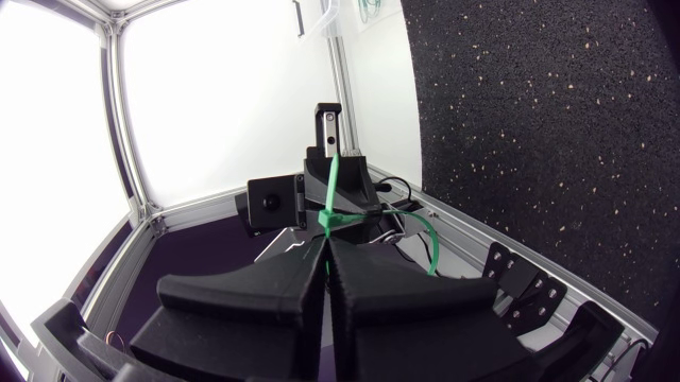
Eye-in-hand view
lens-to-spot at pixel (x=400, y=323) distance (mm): 37
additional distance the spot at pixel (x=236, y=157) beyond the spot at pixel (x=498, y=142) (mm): 443
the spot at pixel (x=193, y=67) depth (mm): 610
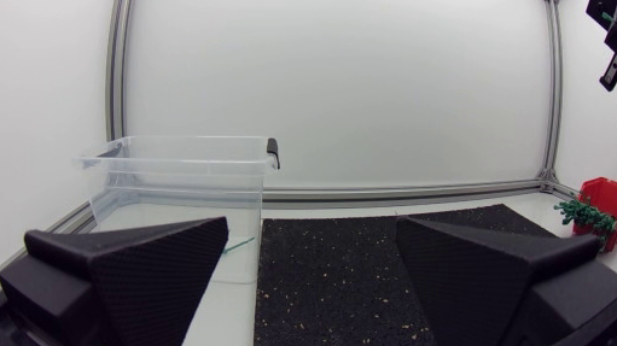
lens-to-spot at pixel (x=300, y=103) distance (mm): 597
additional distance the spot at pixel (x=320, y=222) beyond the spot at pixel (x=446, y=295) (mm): 449
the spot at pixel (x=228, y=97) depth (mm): 574
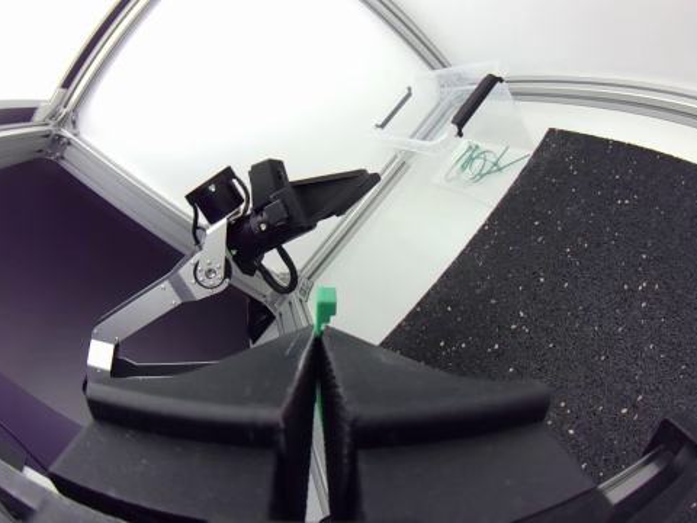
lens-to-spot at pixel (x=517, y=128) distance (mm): 471
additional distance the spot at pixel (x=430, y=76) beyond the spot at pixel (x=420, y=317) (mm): 75
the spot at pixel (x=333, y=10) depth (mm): 616
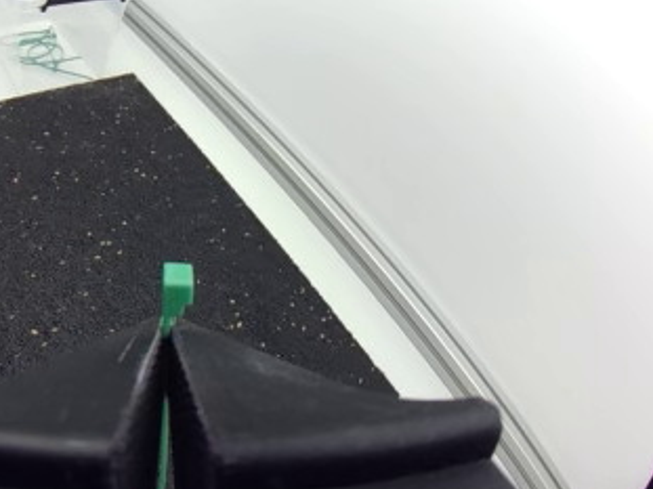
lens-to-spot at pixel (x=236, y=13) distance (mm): 660
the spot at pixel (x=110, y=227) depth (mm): 485
